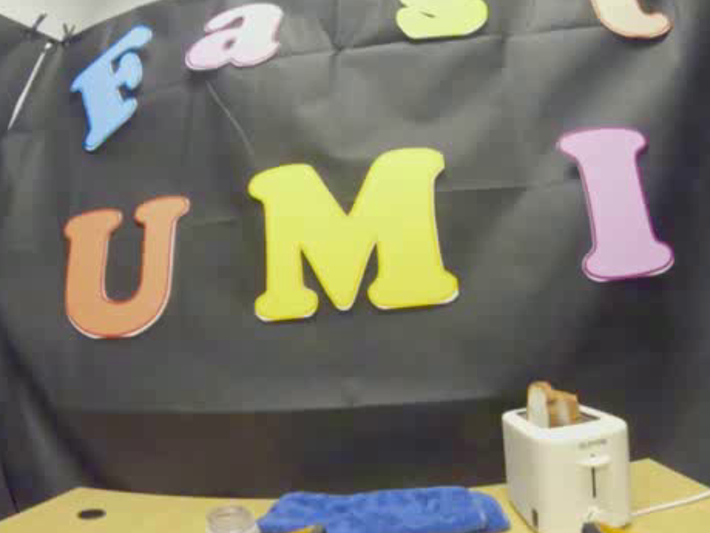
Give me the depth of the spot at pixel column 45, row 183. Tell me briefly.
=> About 108.3 centimeters.
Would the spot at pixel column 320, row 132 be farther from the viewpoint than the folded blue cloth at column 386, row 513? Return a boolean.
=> True
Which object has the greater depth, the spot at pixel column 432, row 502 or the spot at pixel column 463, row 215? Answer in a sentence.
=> The more distant is the spot at pixel column 463, row 215.
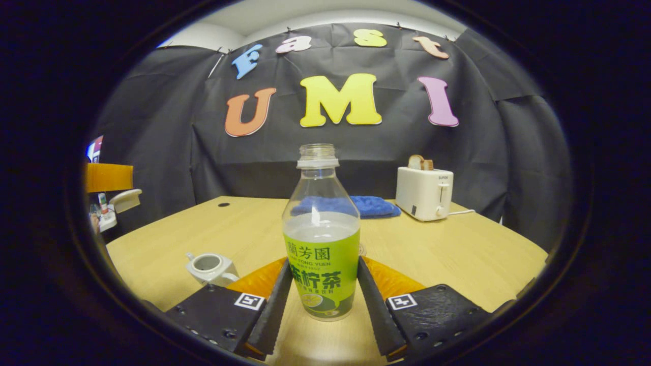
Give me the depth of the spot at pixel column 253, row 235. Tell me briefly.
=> About 36.1 centimeters.
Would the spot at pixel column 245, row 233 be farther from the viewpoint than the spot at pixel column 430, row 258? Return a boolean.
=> True
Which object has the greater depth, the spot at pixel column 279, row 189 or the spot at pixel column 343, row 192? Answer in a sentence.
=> The more distant is the spot at pixel column 279, row 189.
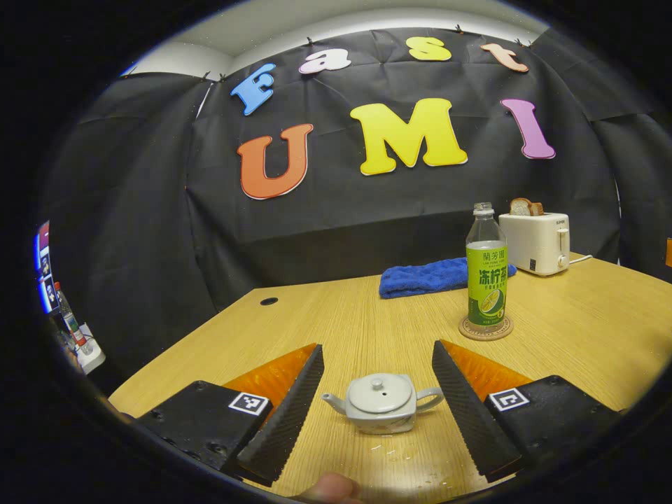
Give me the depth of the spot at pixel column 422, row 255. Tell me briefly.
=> About 60.1 centimeters.
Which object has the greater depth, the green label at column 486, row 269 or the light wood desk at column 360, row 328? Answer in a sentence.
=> The more distant is the light wood desk.
